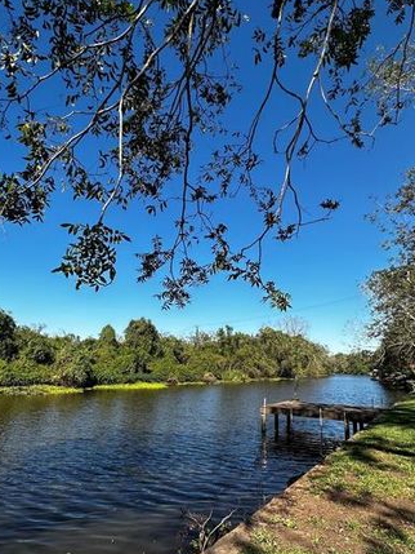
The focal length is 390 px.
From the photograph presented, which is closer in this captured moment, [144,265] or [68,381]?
[144,265]

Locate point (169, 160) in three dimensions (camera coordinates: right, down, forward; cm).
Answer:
(-43, -126, 450)

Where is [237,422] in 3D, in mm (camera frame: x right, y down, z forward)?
(1838, 9047, 23533)

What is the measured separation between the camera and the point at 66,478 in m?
11.2

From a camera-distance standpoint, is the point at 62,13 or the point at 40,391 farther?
the point at 40,391

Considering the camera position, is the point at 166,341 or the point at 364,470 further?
the point at 166,341

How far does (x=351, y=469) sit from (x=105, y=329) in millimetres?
58379

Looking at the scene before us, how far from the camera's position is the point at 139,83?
3.76m

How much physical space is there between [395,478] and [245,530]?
308 centimetres

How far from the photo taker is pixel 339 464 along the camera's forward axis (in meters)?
7.00

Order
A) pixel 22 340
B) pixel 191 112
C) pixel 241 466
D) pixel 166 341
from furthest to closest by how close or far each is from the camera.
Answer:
pixel 166 341 > pixel 22 340 > pixel 241 466 > pixel 191 112

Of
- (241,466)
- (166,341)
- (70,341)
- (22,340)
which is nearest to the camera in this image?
(241,466)

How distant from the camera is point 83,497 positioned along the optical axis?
31.2 ft

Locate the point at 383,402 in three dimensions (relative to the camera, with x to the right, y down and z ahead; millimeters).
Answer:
(14250, 10308, 31810)

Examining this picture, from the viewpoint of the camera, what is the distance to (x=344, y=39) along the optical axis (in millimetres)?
3674

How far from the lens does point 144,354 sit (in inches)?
2343

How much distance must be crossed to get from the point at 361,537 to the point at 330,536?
31 centimetres

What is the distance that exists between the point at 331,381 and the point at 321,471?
7516cm

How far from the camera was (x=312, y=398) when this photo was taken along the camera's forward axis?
125 ft

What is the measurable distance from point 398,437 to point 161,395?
112ft

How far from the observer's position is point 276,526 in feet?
13.9

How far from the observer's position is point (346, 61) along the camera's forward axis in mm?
3779

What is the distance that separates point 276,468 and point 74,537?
8.09m
